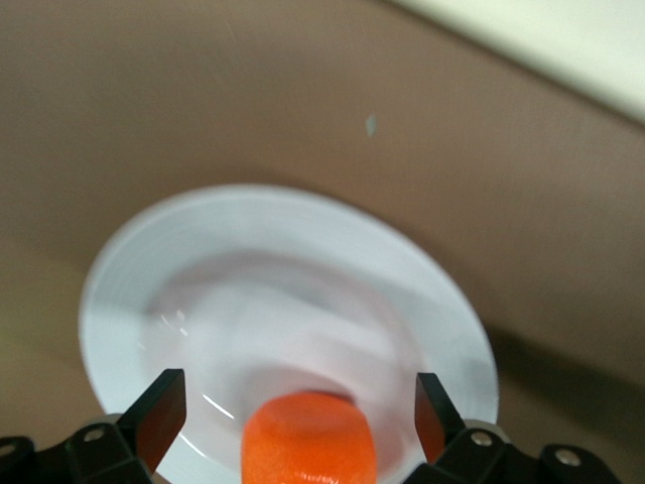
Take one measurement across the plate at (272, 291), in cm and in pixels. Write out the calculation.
True span: about 21.0 cm
Edges: (80, 334), (485, 334)
Apparent span = 485 - 80 = 405 px
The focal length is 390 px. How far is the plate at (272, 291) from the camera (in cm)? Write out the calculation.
Depth = focal length * true span / apparent span = 390 * 21.0 / 405 = 20.2 cm
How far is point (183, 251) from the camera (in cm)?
19.0
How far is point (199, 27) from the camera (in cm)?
17.4
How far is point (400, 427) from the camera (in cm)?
22.3
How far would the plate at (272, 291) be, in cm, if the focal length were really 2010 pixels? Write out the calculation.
Depth = focal length * true span / apparent span = 2010 * 21.0 / 405 = 104.2 cm
